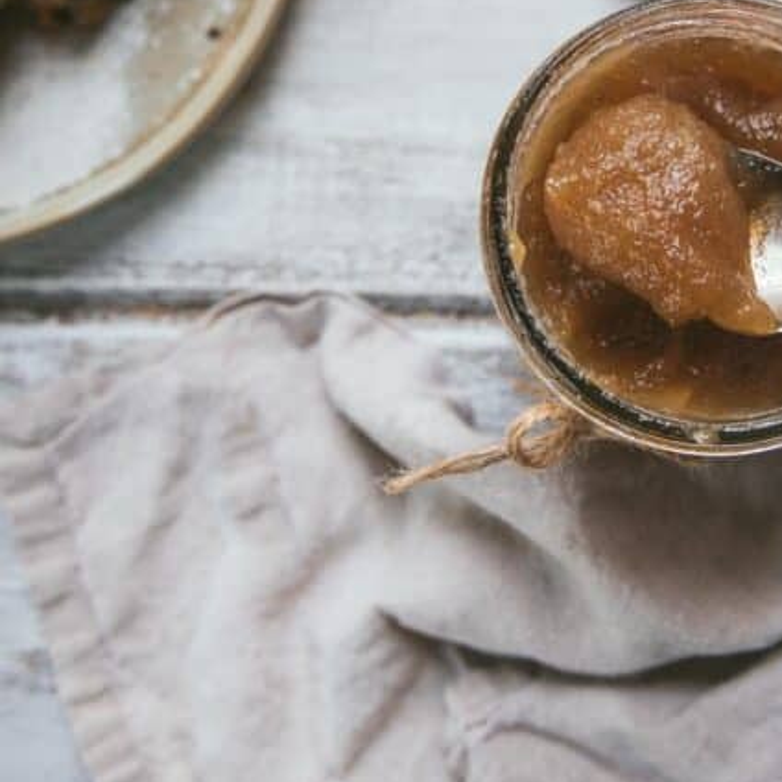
Q1. distance camera the apple butter
(in cm) Leave out the unit.
A1. 41.6

Q2. In this picture, how far from the camera is the twine string in cm? Leave out the unit.
A2. 44.9

